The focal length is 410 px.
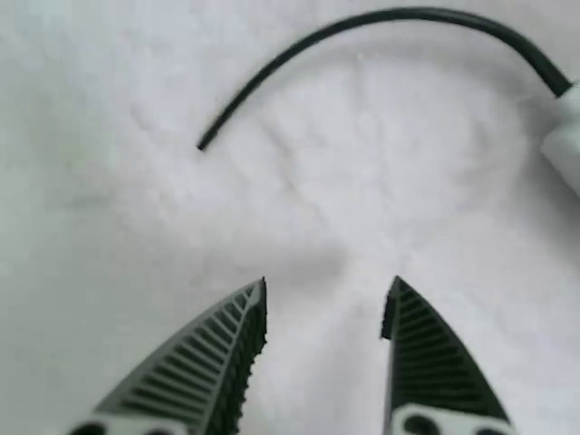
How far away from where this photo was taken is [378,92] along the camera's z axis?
117mm

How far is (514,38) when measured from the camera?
10.7 centimetres

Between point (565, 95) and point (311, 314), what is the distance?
0.10m

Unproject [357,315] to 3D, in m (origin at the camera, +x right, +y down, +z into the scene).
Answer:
(0.025, 0.034, 0.136)

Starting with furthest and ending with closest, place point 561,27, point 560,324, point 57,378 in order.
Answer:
point 57,378 → point 560,324 → point 561,27

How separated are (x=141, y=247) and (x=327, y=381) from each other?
3.12 inches

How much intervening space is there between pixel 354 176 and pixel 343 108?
0.066 ft

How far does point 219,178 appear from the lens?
0.428ft

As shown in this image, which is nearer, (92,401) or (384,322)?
(384,322)

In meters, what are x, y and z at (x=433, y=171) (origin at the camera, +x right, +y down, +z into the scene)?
(0.044, -0.012, 0.120)

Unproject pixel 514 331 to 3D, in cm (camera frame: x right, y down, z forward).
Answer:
(7.3, 3.7, 12.9)

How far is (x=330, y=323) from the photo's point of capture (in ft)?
0.45

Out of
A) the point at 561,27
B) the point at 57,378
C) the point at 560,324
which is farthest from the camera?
the point at 57,378

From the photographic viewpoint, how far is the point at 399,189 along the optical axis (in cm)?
12.3

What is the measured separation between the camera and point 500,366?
133 mm

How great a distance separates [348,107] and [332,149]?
1.3 cm

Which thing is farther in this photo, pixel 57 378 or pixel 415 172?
pixel 57 378

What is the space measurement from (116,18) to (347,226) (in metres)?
0.09

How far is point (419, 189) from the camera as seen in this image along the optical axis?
122 mm

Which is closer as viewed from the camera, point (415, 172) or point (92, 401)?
point (415, 172)

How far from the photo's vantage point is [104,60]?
4.97 inches

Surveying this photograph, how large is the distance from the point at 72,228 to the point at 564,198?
15.5cm

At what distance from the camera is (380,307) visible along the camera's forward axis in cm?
13.4
